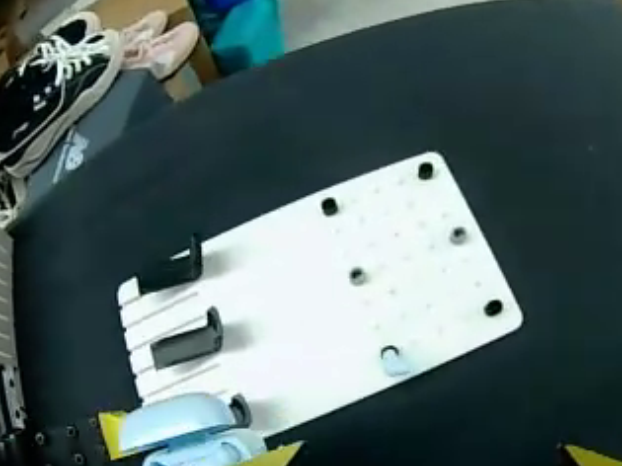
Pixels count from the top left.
distance camera the point at (210, 465)
A) 7 cm
B) 4 cm
C) 13 cm
C) 13 cm
What's farther from the viewpoint: the point at (549, 453) or the point at (609, 117)?
A) the point at (549, 453)
B) the point at (609, 117)
B) the point at (609, 117)
How much distance separates the camera from the point at (301, 281)?
A) 54 cm
B) 95 cm
C) 31 cm
D) 167 cm
C) 31 cm
What is the direct line distance between the point at (609, 117) and the point at (301, 281)?
A) 33 cm
B) 53 cm
C) 83 cm
A) 33 cm
how far is it the point at (216, 356) to the point at (230, 14)
A) 118 cm
B) 176 cm
A) 118 cm
Find the depth of the point at (230, 14).
A) 55 cm
B) 117 cm
C) 26 cm
D) 247 cm
B) 117 cm
